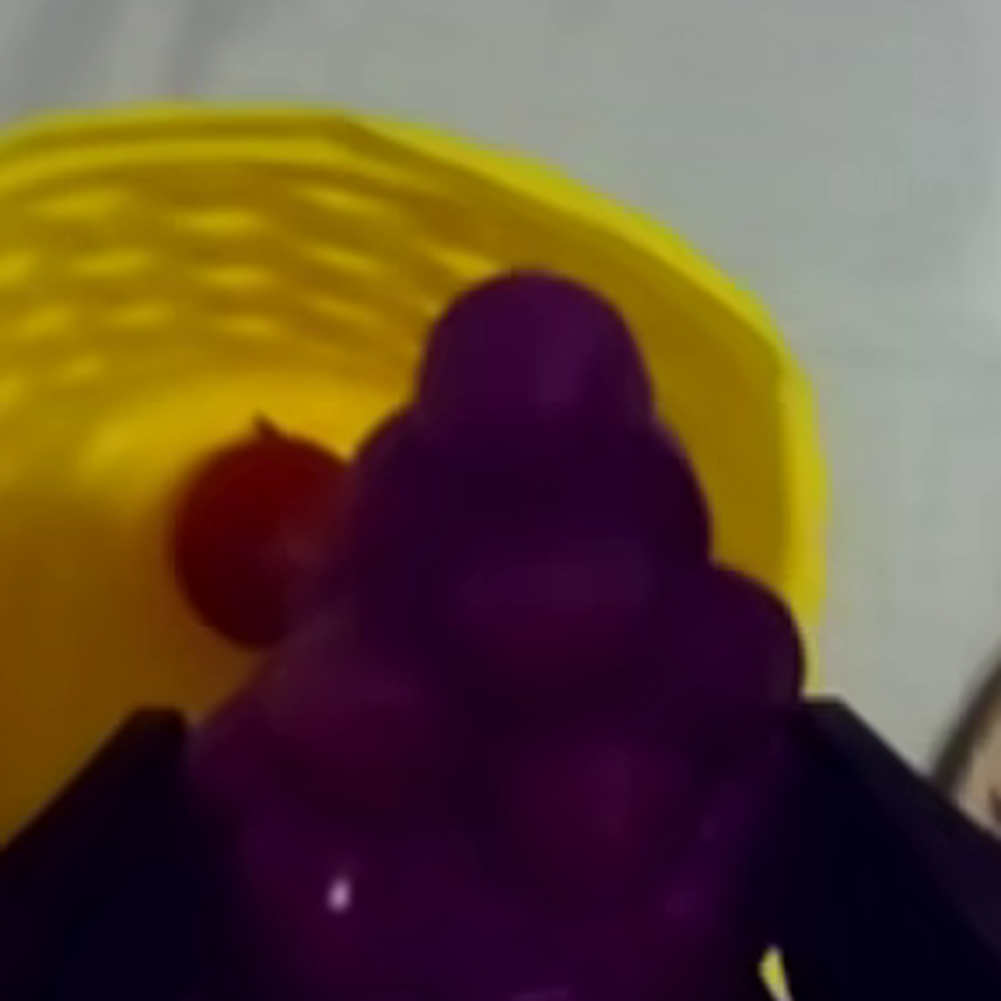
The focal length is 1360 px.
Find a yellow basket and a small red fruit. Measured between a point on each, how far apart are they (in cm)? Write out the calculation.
Yellow basket: pixel (141, 278), depth ≈ 28.6 cm
Small red fruit: pixel (264, 495), depth ≈ 29.4 cm
Gap across the image ≈ 5.4 cm
Depth gap = 29.4 - 28.6 = 0.8 cm
Straight-line distance = √(gap across the image² + depth gap²) = √(5.4² + 0.8²) = 5.5 cm
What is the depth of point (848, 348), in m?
0.351
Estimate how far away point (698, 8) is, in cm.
38.5
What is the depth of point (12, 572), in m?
0.306
